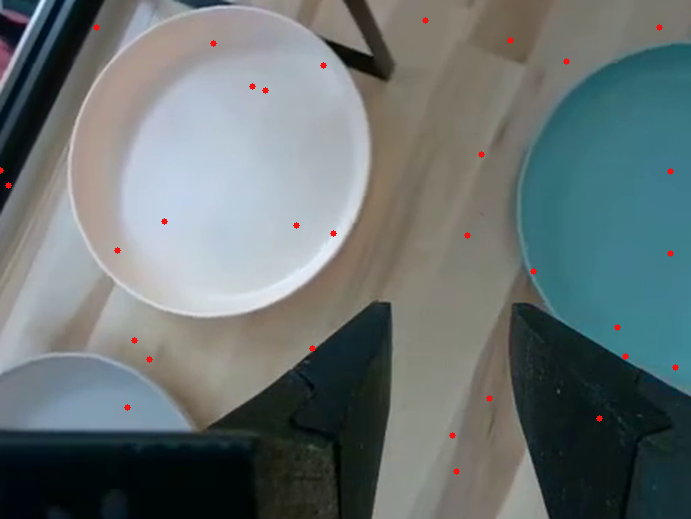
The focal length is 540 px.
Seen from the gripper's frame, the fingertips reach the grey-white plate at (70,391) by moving 219 mm to the left, 148 mm down and 178 mm forward.
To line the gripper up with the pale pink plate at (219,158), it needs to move 129 mm to the left.
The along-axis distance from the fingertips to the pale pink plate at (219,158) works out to 235 mm.
